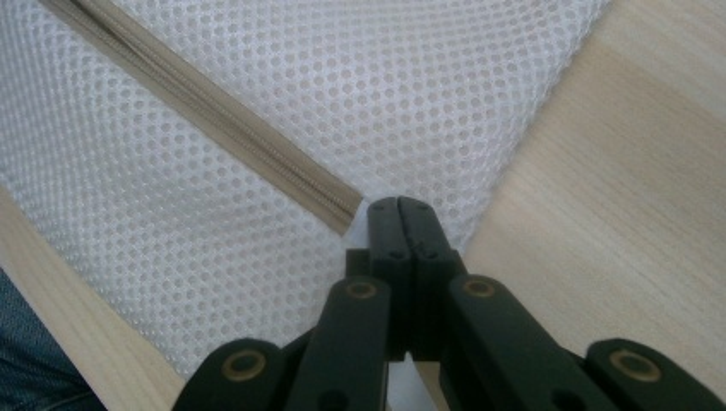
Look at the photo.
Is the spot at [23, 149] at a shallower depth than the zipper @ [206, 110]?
No.
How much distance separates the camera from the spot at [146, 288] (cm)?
10.5 centimeters.
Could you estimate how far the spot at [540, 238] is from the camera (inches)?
4.3 inches.
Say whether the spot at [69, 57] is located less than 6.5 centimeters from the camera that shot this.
No.
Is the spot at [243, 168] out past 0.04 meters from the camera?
Yes.
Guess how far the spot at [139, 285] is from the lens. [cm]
11.1 centimeters.
